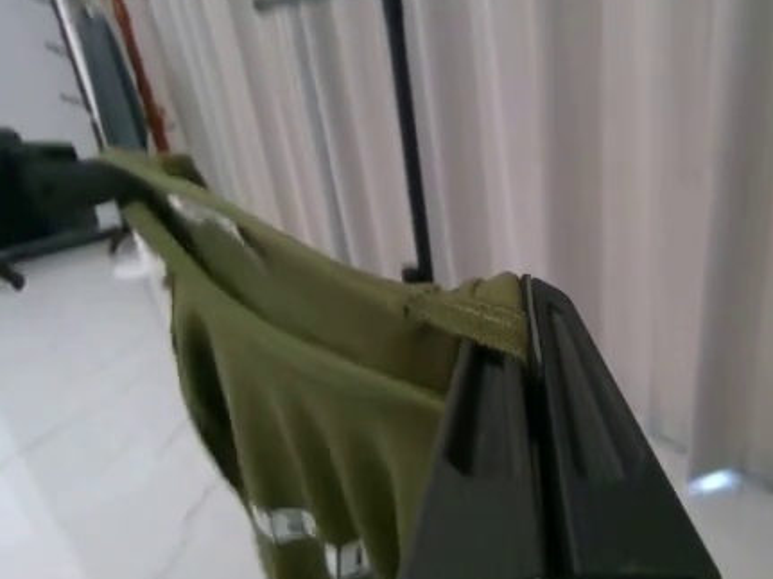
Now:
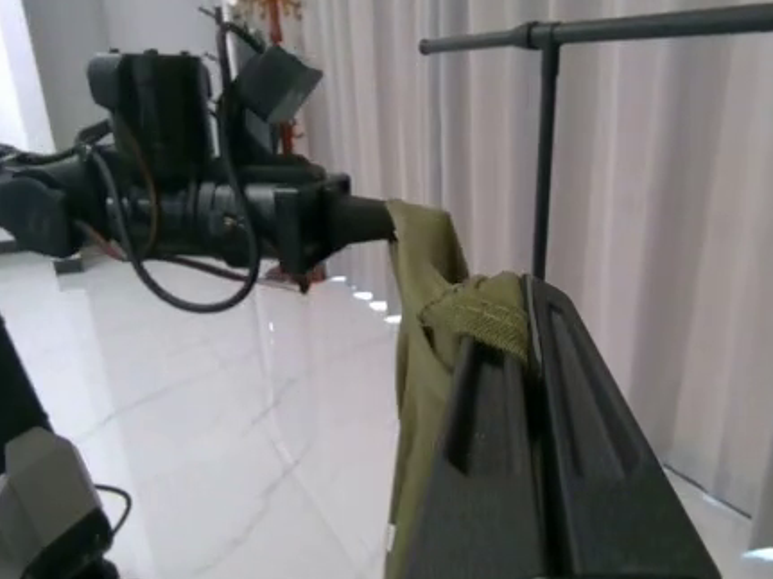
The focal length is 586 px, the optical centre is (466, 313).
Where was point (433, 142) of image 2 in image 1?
[311, 107]
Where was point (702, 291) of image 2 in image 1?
[609, 224]
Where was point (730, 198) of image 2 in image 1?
[622, 123]
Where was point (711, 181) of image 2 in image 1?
[601, 109]
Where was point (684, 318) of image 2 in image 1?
[596, 254]
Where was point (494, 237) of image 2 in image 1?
[393, 200]
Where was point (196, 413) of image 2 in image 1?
[104, 440]
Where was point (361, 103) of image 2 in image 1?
[228, 75]
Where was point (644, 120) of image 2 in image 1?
[524, 53]
